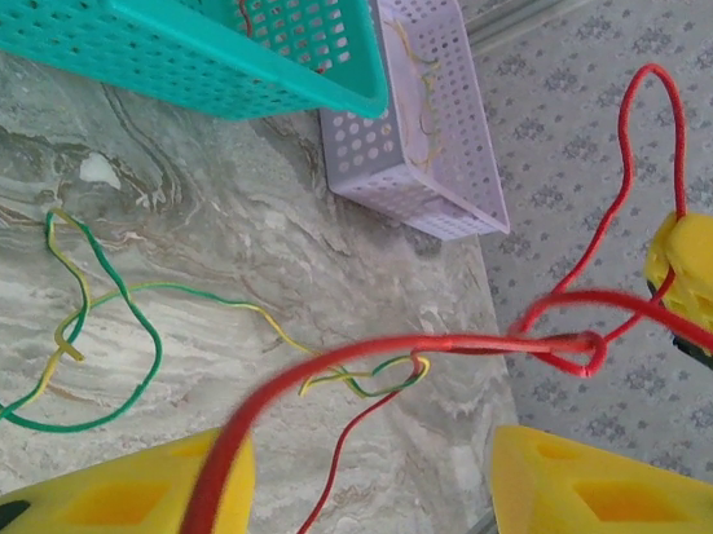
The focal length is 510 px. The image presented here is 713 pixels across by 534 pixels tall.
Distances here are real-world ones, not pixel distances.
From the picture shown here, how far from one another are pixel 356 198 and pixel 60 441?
0.30 meters

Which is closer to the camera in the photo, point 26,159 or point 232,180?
point 26,159

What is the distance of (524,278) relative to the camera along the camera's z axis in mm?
788

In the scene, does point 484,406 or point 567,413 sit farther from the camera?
point 567,413

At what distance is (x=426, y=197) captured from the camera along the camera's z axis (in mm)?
460

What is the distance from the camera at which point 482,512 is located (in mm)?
533

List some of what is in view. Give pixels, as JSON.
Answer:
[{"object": "red cable", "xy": [462, 344]}]

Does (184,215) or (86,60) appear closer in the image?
(86,60)

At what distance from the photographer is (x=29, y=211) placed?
0.23 meters

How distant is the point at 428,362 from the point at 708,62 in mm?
574

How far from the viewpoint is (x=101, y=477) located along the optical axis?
2.84 inches

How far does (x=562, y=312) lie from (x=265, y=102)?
23.54 inches

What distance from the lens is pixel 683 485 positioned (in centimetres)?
6.7

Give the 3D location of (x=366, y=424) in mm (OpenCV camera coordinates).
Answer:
(8, 125, 403)

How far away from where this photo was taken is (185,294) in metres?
0.29

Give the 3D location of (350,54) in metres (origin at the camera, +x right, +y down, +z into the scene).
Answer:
(-0.004, -0.140, 0.333)

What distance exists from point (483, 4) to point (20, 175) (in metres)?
0.77

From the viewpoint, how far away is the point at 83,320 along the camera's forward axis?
0.778 feet
